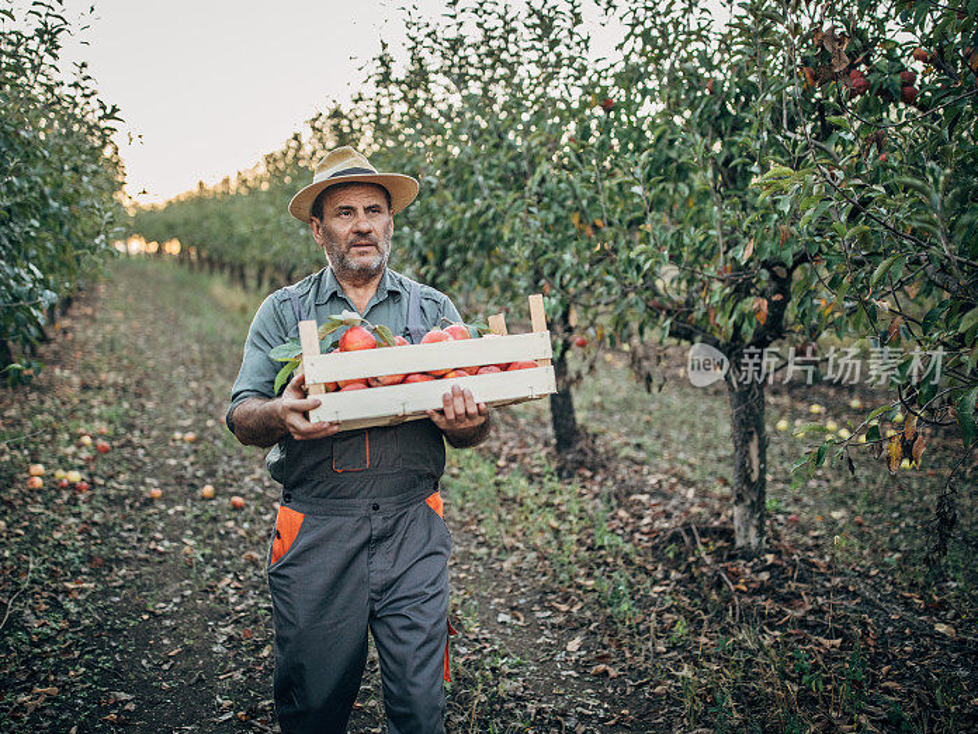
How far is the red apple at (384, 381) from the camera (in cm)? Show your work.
Edges: (367, 383), (405, 378)
True span ≈ 13.5 cm
Span in pixels = √((405 - 367)² + (383 - 378)²) = 38 px
Focal length ≈ 660 px
Distance from the camera = focal length × true span / span in pixels = 660 × 13.5 / 38 = 234.5 cm
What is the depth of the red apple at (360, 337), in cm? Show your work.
Edges: (338, 343), (376, 339)
True span ≈ 14.0 cm
Span in pixels = √((376 - 338)² + (343 - 339)²) = 38 px
Distance from the camera = focal length × true span / span in pixels = 660 × 14.0 / 38 = 243.2 cm
